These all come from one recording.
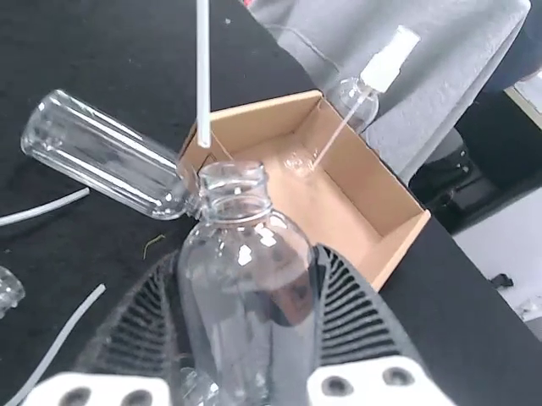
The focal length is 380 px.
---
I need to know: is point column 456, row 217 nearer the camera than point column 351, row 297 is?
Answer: No.
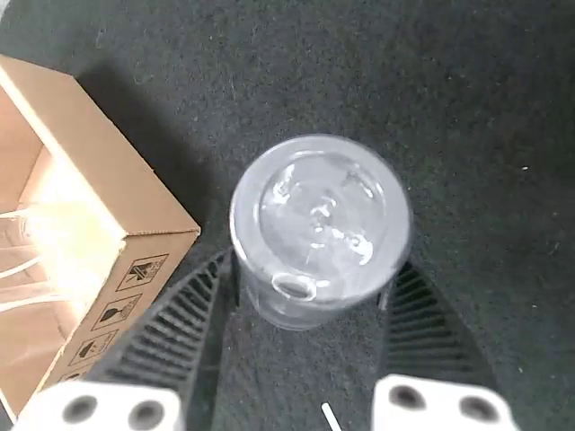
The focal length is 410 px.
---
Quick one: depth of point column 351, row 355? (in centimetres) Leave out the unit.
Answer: 18.5
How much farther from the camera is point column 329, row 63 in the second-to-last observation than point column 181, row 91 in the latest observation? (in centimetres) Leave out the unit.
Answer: 37.4
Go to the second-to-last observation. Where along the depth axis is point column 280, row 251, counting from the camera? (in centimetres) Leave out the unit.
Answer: 10.4
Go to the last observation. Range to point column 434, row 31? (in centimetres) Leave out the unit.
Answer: 16.4
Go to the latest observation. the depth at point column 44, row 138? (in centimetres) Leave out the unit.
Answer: 21.2
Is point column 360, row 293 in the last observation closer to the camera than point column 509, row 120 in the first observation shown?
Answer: Yes.
